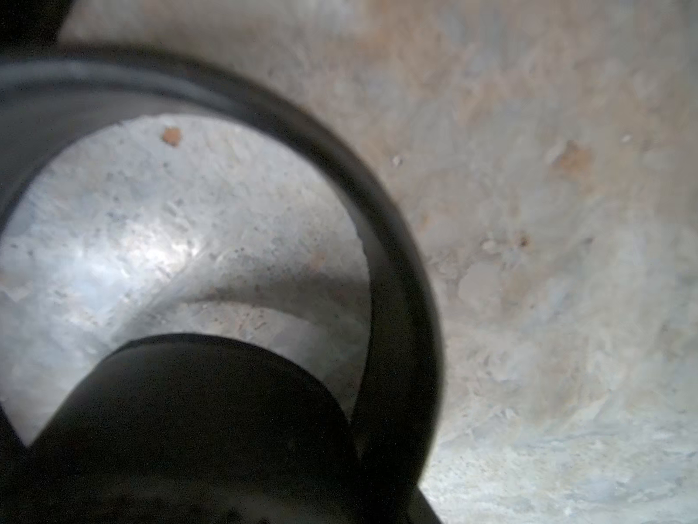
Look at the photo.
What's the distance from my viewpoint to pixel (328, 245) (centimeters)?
around 7.5 centimeters
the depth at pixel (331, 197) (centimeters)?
around 7.2 centimeters
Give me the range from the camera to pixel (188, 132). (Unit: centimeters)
around 6.1 centimeters
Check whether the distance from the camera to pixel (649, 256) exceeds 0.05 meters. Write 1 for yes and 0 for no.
1
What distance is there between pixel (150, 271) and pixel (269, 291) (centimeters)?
around 3.0 centimeters
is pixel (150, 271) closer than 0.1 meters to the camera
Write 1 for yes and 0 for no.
1
